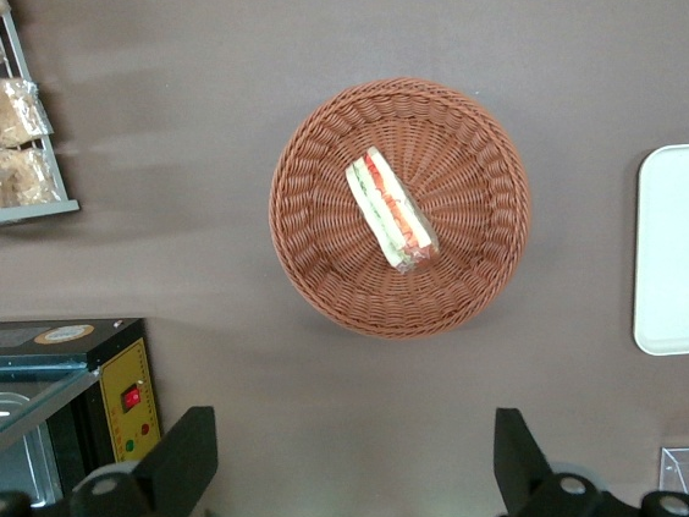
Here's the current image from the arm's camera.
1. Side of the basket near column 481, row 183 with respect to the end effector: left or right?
right
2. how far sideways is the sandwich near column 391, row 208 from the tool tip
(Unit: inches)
Just about 0.4 inches right.
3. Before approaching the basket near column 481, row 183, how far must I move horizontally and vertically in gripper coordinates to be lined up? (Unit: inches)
Go 4.7 inches right and 3.1 inches up.
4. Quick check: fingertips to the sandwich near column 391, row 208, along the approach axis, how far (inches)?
13.4 inches or so.
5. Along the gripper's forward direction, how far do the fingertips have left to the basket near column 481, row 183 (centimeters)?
41.9 centimeters more.
